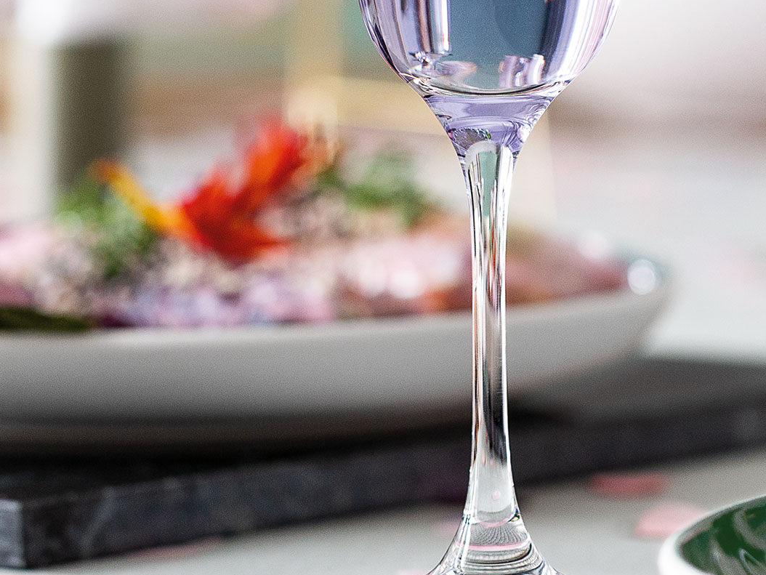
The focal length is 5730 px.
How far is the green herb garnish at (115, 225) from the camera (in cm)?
121.0
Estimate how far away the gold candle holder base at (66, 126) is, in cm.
140.1
